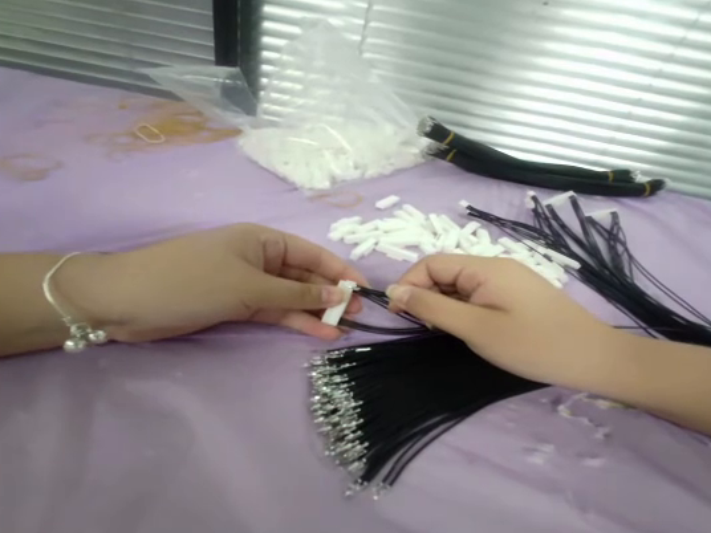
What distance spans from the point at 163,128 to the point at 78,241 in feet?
0.968

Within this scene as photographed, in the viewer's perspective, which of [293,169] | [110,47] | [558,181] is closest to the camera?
[293,169]

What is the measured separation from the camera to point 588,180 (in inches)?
21.10

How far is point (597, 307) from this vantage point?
288mm

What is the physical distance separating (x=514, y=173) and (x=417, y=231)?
10.60 inches

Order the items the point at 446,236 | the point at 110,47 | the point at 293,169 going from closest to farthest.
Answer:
the point at 446,236 < the point at 293,169 < the point at 110,47

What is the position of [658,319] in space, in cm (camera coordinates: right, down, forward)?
(20.8, 4.8, 28.0)

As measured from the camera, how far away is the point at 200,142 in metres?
0.460

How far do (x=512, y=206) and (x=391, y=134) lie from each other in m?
0.193

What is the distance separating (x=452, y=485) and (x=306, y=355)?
96mm

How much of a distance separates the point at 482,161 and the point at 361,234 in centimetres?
28.4

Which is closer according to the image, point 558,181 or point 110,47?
point 558,181

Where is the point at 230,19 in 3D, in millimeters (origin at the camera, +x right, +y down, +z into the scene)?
(-154, -407, 516)

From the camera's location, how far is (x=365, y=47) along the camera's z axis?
0.540 m

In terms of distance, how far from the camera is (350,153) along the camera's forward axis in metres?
0.445

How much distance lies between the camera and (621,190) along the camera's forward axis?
21.01 inches

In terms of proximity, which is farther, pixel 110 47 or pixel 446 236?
pixel 110 47

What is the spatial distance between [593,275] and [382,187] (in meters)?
0.223

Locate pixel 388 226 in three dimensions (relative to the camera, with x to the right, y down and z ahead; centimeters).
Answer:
(2.7, -4.3, 33.6)

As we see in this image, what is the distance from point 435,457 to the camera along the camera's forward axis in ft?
0.569

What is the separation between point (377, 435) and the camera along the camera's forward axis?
17.6cm

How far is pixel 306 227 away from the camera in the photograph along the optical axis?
1.064ft
